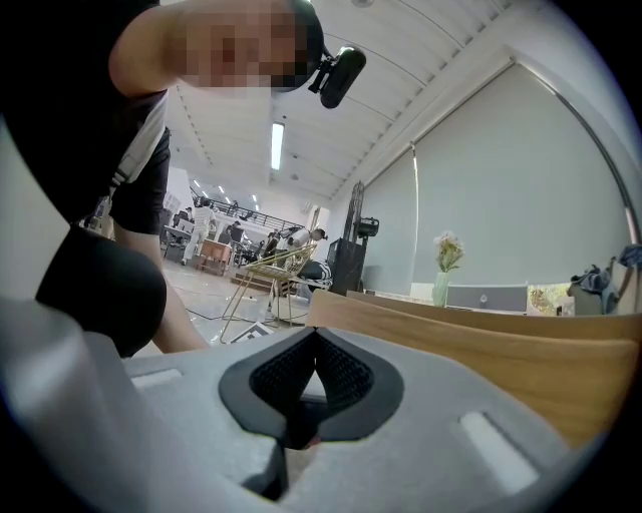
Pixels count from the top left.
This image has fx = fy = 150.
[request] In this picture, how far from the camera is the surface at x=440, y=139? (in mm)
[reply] 1093
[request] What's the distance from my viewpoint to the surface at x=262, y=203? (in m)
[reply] 3.619
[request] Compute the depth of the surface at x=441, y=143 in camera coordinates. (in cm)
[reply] 108.7
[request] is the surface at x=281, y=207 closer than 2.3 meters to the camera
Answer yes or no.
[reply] no
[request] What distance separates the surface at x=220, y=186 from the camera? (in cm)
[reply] 320.5
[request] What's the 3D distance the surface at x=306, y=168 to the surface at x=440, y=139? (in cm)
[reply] 225.6
